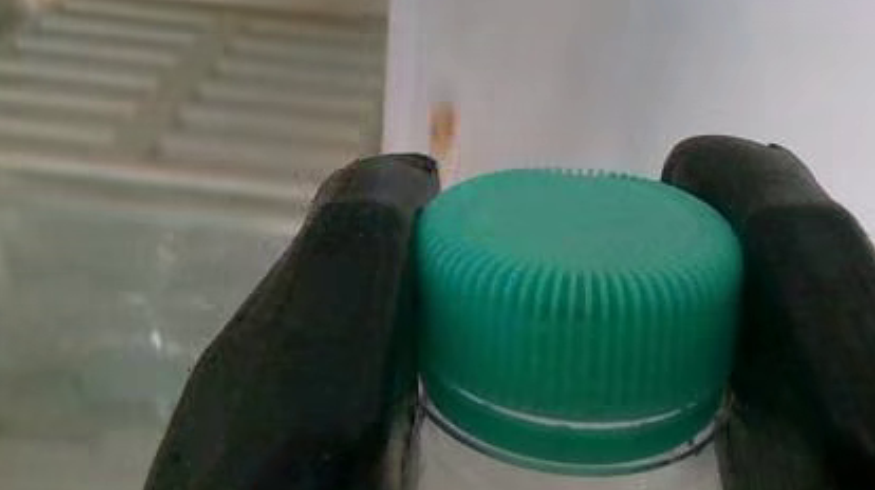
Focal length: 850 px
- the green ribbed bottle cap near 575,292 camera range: 2.7 inches
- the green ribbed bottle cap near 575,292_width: 1.1 inches
